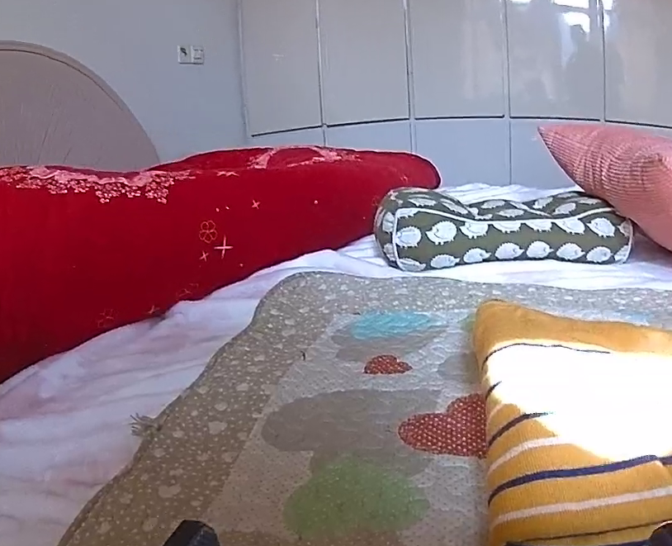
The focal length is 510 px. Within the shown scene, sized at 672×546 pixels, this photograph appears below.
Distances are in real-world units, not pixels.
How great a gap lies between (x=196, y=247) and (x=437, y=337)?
14.76 inches

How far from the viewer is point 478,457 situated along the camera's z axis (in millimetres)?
334

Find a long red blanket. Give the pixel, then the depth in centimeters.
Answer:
(107, 250), 64.1 centimeters

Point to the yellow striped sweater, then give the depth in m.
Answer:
[611, 432], 0.251 m

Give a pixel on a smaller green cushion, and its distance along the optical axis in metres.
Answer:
(504, 230), 0.737 metres

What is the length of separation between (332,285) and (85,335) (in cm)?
35.1

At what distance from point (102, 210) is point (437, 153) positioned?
5.995 feet

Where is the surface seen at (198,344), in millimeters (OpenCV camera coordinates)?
(-172, 83, 612)

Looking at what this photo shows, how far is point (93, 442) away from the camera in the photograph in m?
0.404

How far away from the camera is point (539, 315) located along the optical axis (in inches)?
16.75

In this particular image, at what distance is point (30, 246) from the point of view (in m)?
0.577

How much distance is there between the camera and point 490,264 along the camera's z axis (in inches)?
29.09

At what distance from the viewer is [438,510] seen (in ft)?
0.940

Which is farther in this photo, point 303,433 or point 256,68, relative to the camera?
point 256,68

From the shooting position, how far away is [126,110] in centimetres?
171.2

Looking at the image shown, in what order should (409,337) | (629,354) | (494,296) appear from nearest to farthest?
(629,354), (409,337), (494,296)

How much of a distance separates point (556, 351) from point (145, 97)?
1905mm

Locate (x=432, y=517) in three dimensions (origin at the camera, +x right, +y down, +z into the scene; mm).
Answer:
(56, 149, 282)

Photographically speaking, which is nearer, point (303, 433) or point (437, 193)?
point (303, 433)

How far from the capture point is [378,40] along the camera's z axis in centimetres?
215.4
